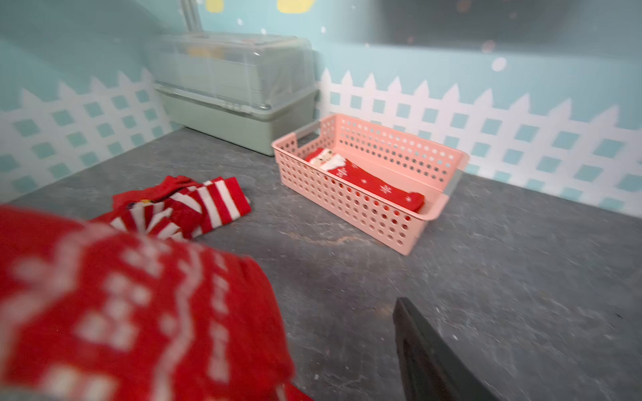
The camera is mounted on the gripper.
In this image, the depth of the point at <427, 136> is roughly 560 millimetres.
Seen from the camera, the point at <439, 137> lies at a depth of 548 millimetres.
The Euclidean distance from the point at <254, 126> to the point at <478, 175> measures 544 millimetres.
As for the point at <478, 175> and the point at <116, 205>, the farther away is the point at <478, 175>.
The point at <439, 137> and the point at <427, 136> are 26 millimetres apart.
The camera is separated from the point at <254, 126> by 504 millimetres.
